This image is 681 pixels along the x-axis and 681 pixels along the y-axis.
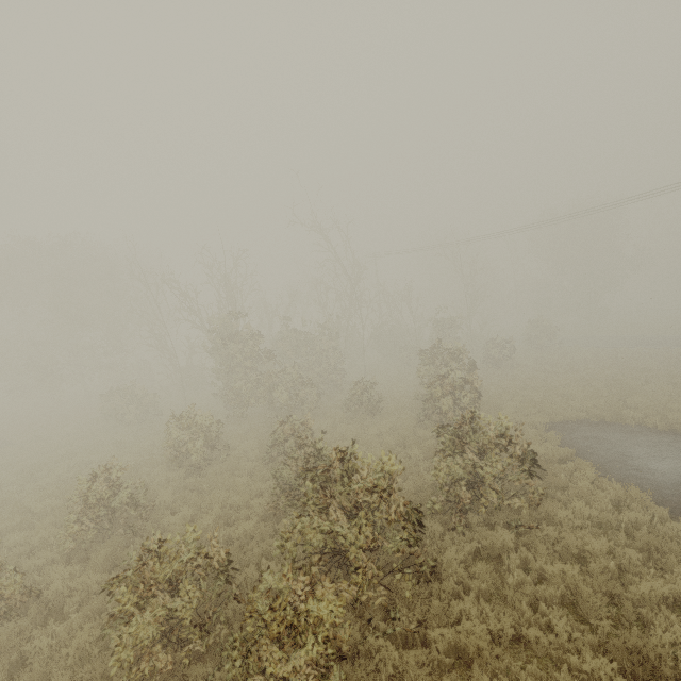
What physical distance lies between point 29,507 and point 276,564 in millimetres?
9813

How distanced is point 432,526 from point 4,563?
32.4 ft

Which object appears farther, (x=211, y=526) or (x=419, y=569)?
(x=211, y=526)

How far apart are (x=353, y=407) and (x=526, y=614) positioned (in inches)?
507

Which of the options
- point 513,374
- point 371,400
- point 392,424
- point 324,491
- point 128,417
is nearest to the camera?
point 324,491

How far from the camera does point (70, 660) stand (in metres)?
5.86

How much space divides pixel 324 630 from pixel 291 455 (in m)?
4.33

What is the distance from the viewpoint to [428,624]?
6090 millimetres

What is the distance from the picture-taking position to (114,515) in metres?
9.99

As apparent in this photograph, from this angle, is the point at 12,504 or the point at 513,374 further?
the point at 513,374

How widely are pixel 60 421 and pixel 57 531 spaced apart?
60.3ft

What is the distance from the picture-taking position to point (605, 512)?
852 centimetres

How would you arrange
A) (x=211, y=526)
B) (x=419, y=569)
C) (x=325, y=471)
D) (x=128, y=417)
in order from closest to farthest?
(x=325, y=471) → (x=419, y=569) → (x=211, y=526) → (x=128, y=417)

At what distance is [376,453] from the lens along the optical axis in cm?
1230

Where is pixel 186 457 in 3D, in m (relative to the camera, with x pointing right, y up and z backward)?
(-6.33, -4.79, -14.01)

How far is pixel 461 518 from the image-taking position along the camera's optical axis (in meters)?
7.84

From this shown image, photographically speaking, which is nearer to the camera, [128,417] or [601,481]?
[601,481]

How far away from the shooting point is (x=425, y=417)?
1570 centimetres

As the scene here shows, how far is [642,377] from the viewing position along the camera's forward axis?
62.8 feet

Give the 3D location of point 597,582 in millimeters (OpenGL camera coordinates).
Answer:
(4811, -4532, -6375)
